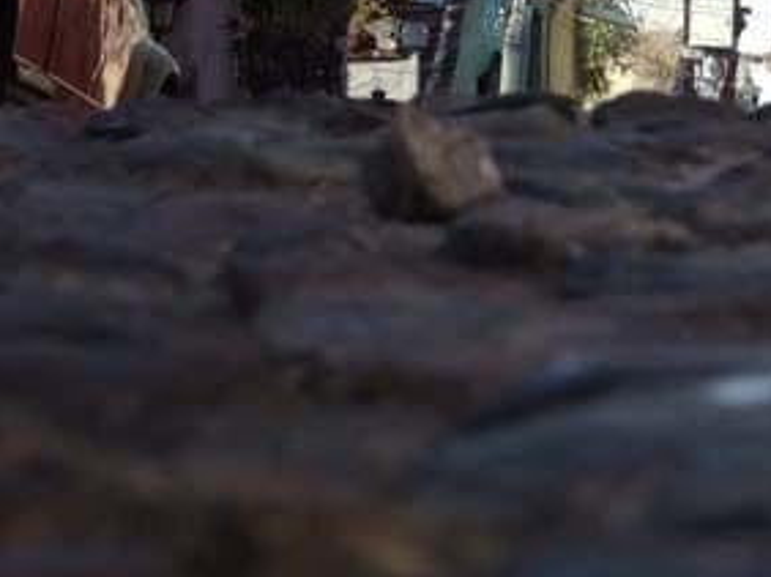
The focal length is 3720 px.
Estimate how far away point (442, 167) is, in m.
4.64
